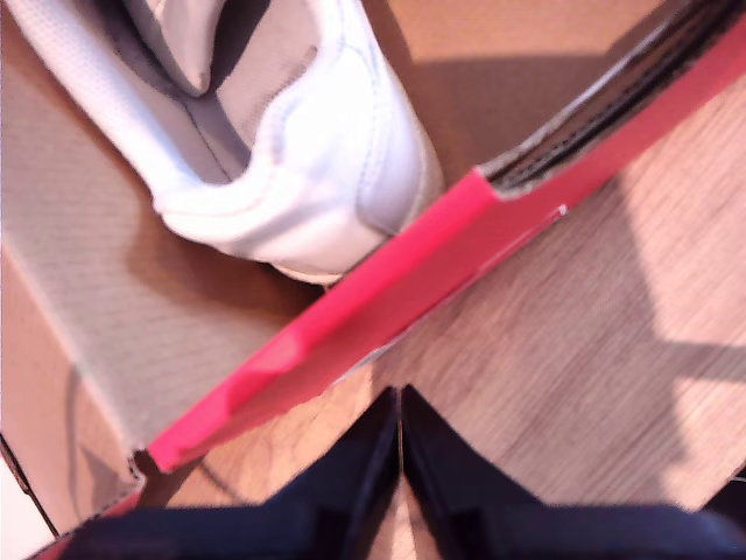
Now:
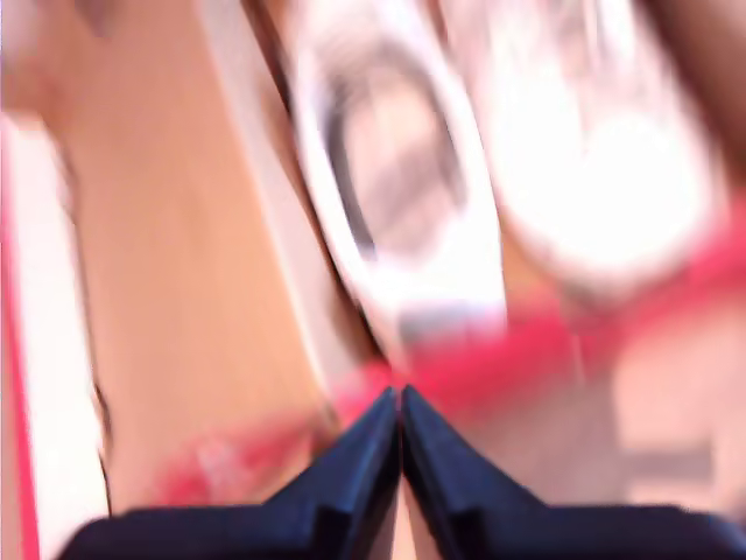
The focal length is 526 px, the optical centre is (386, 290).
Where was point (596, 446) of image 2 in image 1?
[624, 375]
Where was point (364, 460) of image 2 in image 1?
on the gripper
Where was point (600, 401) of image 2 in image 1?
[621, 313]
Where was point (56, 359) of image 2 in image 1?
out of view
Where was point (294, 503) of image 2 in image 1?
on the gripper
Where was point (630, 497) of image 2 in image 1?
[681, 433]
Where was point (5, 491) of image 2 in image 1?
out of view
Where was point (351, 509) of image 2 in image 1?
on the gripper
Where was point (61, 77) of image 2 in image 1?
out of view
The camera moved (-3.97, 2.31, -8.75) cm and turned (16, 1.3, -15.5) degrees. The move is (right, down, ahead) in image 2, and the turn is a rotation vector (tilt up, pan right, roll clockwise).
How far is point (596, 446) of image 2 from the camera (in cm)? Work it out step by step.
Match in image 1: (624, 375)
Lens distortion: small
Corrected for the turn = (624, 375) rotated by (-16, -1.3, 15.5) degrees = (579, 602)
Shift in y = 602 − 446 = 156 px
Pixels from centre = 602 − 290 = 312 px
Depth = (focal length × move down − pixels from centre × move ahead) / shift = (526 × 2.31 − 312 × (-8.75)) / 156 = (1215.06 − (-2730)) / 156 = 3945.06 / 156 = 25.3 cm
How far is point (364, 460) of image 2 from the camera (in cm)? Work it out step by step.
Match in image 1: it moves with the camera, so can't triangulate
Estimated depth ≈ 9.3 cm
